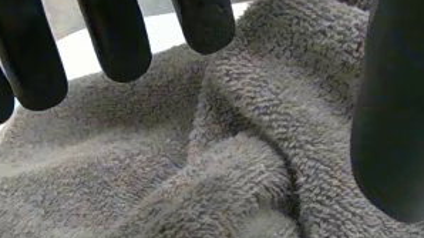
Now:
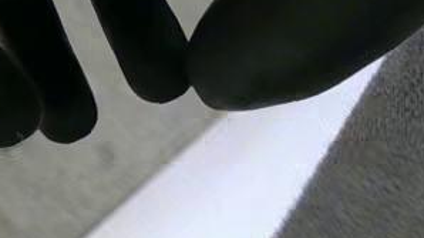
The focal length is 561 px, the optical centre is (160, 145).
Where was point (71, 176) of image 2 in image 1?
out of view
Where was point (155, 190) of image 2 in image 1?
out of view
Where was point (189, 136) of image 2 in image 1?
out of view
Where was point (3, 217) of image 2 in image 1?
out of view
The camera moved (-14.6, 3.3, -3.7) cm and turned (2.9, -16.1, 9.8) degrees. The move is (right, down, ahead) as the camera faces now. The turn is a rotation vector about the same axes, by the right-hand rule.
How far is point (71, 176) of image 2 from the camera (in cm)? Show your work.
Same point in image 1: out of view, so can't triangulate
Depth by eye ≈ 73.7 cm
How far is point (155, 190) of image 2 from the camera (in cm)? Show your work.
Same point in image 1: out of view, so can't triangulate
Depth by eye ≈ 75.2 cm
